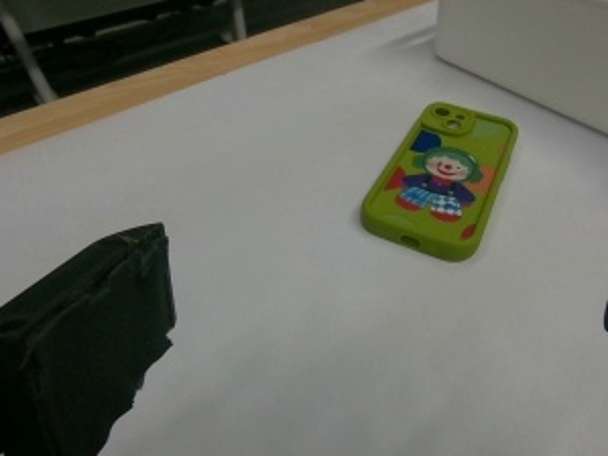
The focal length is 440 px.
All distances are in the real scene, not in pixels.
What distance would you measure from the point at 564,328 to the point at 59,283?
0.760 ft

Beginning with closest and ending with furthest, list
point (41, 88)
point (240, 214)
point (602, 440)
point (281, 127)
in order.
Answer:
point (602, 440)
point (240, 214)
point (281, 127)
point (41, 88)

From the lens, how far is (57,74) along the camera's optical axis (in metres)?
1.822

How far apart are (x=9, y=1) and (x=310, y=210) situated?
1.566 metres

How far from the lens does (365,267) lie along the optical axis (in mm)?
254

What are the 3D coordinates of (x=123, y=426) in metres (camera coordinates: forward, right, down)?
(0.201, -0.079, 0.087)

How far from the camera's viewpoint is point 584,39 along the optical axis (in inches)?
12.00

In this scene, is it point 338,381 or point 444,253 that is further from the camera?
point 444,253

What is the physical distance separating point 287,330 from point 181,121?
22.0cm

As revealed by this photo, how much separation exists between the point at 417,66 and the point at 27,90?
1.771 metres

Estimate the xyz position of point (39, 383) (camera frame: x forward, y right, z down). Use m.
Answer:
(0.058, -0.033, 0.019)

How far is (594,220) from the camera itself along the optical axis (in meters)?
0.268

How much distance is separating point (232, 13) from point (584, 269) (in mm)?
1830

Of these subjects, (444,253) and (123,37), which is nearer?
(444,253)

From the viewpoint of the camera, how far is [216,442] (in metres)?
0.193

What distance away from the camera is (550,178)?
11.78 inches

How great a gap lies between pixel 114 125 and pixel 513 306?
12.88 inches

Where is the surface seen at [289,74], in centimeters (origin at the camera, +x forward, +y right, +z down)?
(42.1, -1.2, -14.5)

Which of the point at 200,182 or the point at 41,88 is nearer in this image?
the point at 200,182

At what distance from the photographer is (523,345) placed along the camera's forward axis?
0.699 feet

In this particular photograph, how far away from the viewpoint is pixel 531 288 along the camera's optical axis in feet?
0.776

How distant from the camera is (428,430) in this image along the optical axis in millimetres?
189

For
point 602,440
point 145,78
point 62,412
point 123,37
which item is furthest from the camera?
point 123,37
